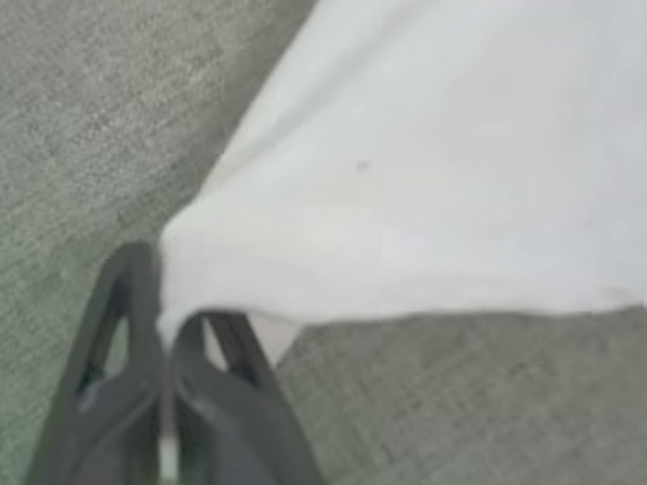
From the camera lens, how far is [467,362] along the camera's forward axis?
0.491ft

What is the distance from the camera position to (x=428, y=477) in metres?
0.15

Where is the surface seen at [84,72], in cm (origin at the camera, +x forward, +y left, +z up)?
(15.9, 4.8, 3.4)

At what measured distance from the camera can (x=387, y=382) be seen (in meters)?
0.15

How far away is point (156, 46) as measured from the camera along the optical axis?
160 millimetres

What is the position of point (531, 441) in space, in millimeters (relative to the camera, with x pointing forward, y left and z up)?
(148, -33, -32)

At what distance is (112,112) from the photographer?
0.16 m

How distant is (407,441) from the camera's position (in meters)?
0.15

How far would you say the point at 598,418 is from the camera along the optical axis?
0.491 feet

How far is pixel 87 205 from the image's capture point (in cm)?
15.2

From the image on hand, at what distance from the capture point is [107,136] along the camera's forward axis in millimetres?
155

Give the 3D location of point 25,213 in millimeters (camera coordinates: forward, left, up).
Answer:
(152, 58, 5)
